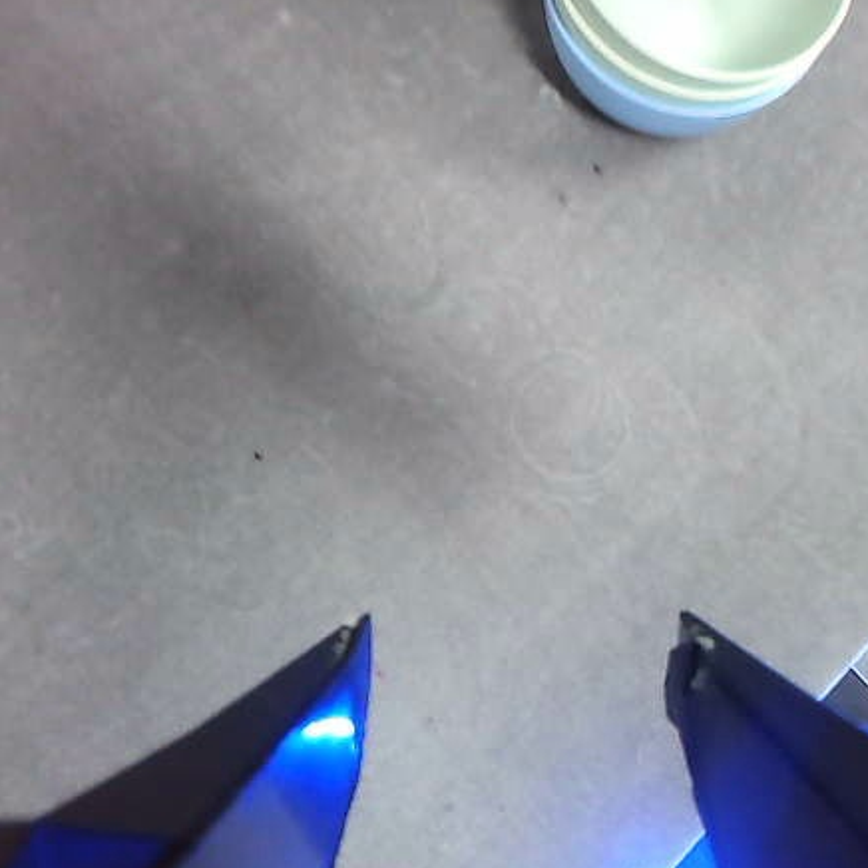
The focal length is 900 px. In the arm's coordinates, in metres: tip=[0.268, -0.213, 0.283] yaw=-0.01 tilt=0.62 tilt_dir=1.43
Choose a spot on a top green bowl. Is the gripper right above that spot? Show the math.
Top green bowl: at (709, 32)
Going straight down, the gripper lands at: (470, 681)
Error right in the image: about 0.126 m
Error up in the image: about 0.335 m
Image right, in the arm's axes = (cos(yaw), sin(yaw)) = (cos(-0.01), sin(-0.01)) = (1.000, -0.010)
Image up, in the arm's axes = (-sin(yaw), cos(yaw)) = (0.010, 1.000)
Move = error right * image right + error up * image up = 0.126 * (1.000, -0.010) + 0.335 * (0.010, 1.000) = (0.129, 0.334) m
Goal = tip + move = (0.268, -0.213) + (0.129, 0.334) = (0.397, 0.121) m
Length of the move = sqrt(0.129^2 + 0.334^2) = 0.358 m
Lined up (within 0.02 m)? 0.358 >= 0.02, so no
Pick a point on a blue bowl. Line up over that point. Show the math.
Blue bowl: at (659, 114)
Going straight down, the gripper lands at: (470, 681)
Error right in the image: about 0.088 m
Error up in the image: about 0.262 m
Image right, in the arm's axes = (cos(yaw), sin(yaw)) = (cos(-0.01), sin(-0.01)) = (1.000, -0.010)
Image up, in the arm's axes = (-sin(yaw), cos(yaw)) = (0.010, 1.000)
Move = error right * image right + error up * image up = 0.088 * (1.000, -0.010) + 0.262 * (0.010, 1.000) = (0.091, 0.261) m
Goal = tip + move = (0.268, -0.213) + (0.091, 0.261) = (0.359, 0.048) m
Length of the move = sqrt(0.091^2 + 0.261^2) = 0.276 m
Lined up before moving (within 0.02 m)? 0.276 >= 0.02, so no
